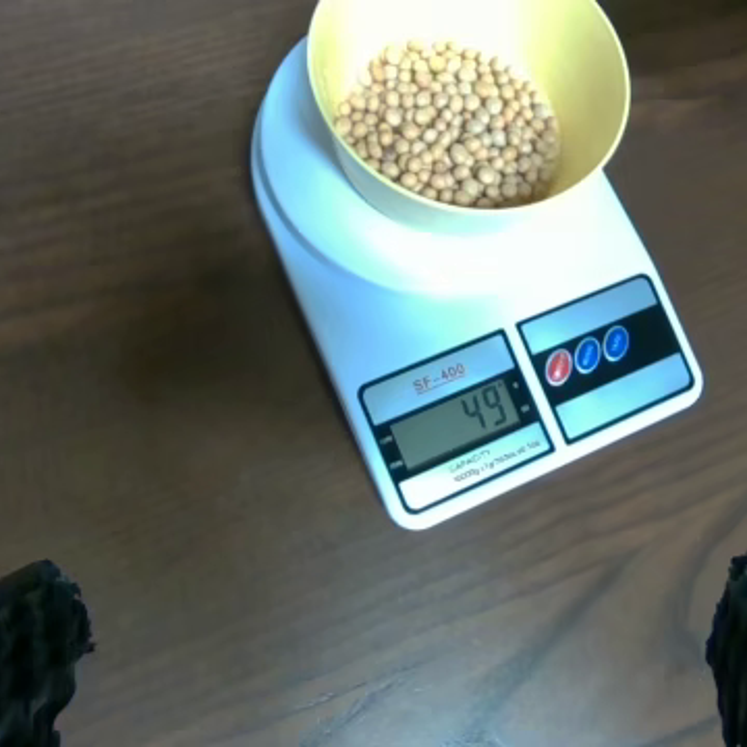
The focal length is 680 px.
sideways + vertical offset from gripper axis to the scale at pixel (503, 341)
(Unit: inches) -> You'd move 1.6 inches right and 1.5 inches down.
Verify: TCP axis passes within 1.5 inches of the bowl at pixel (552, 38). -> No
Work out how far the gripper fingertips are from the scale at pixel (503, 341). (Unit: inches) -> approx 7.7 inches
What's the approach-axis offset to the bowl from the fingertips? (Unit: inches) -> 9.3 inches ahead.
